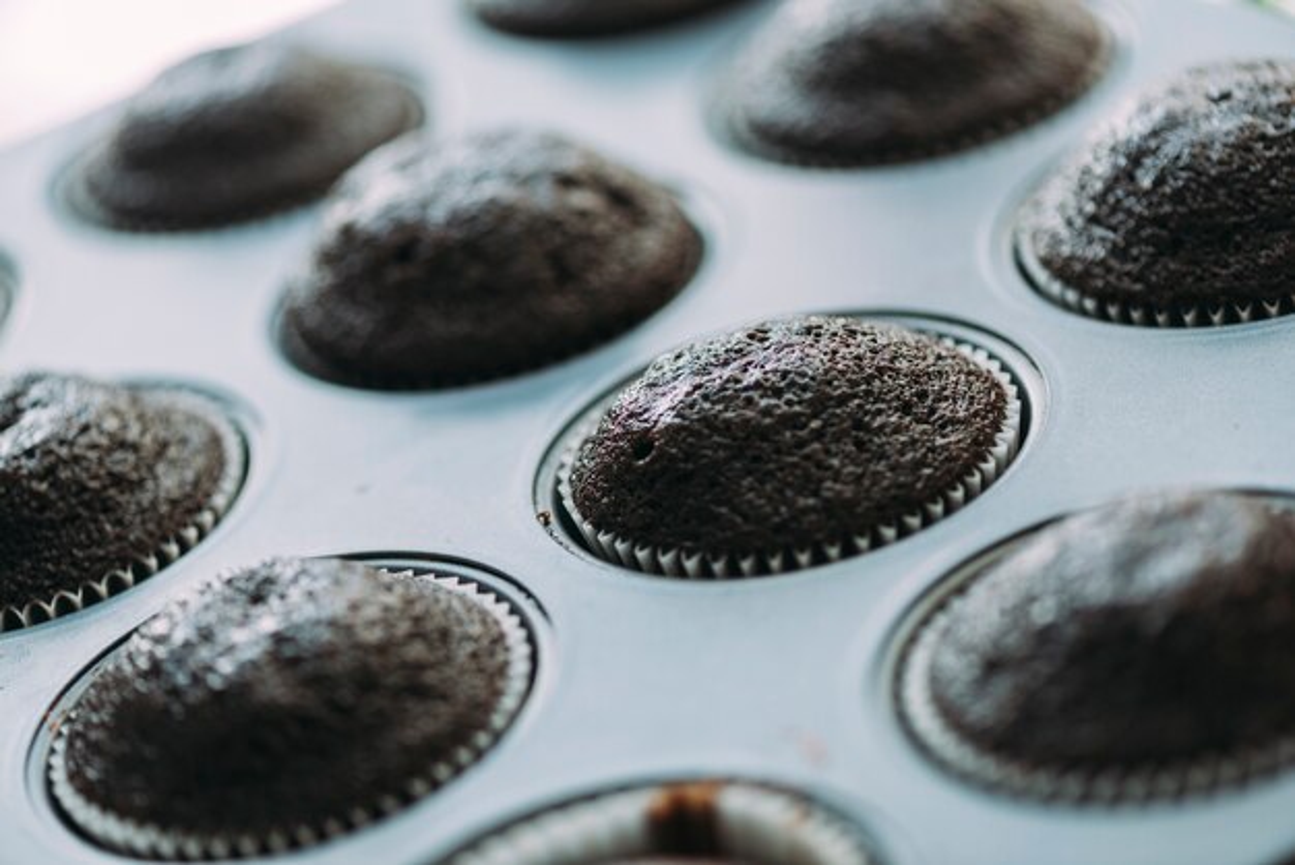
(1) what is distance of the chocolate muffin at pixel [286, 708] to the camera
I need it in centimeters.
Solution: Approx. 33.4 centimeters
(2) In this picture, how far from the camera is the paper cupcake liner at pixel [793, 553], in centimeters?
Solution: Approx. 35.9 centimeters
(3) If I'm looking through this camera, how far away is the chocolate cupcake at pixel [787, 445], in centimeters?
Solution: Approx. 36.5 centimeters
